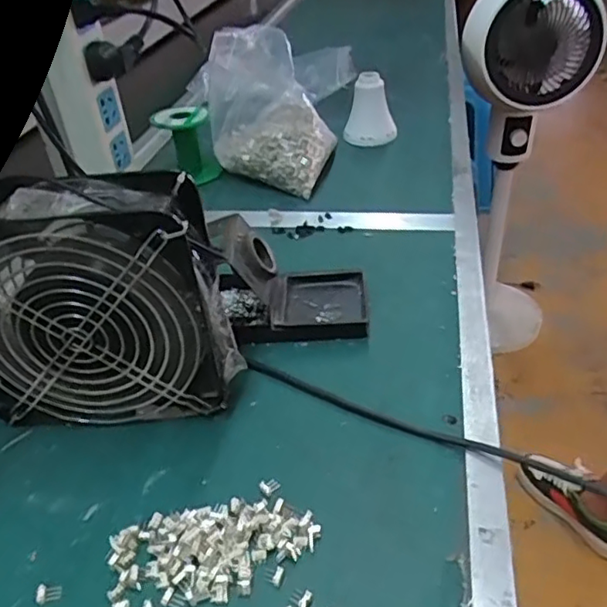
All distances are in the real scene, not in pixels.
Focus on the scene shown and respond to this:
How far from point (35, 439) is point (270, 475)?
0.158m

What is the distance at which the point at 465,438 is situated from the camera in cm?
35.2

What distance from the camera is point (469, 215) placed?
0.553 m

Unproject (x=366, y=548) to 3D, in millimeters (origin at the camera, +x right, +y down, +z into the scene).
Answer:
(32, 126, 307)

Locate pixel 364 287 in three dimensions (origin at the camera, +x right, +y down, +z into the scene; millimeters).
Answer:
(48, -13, 473)

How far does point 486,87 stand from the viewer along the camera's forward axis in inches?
43.88

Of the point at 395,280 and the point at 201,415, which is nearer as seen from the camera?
the point at 201,415

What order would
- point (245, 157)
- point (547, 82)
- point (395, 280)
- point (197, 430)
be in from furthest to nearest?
point (547, 82) > point (245, 157) > point (395, 280) > point (197, 430)

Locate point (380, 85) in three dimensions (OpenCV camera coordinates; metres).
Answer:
(0.089, -0.254, 0.695)

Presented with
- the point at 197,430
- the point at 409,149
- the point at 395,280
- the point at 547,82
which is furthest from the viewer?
the point at 547,82

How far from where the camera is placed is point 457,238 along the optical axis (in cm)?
52.7

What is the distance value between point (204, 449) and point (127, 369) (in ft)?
0.220

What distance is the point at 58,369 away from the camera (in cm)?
35.6

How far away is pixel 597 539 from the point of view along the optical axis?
42.31 inches

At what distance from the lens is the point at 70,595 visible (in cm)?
29.6

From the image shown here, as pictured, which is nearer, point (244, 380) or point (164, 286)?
point (164, 286)

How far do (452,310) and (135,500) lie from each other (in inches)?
10.22

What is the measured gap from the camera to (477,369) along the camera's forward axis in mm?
397

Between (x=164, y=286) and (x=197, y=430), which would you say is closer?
(x=164, y=286)

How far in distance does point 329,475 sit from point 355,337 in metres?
0.115

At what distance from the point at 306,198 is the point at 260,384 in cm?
26.1

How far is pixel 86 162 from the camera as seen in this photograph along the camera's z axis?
548 millimetres

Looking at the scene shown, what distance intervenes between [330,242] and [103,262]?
265 millimetres
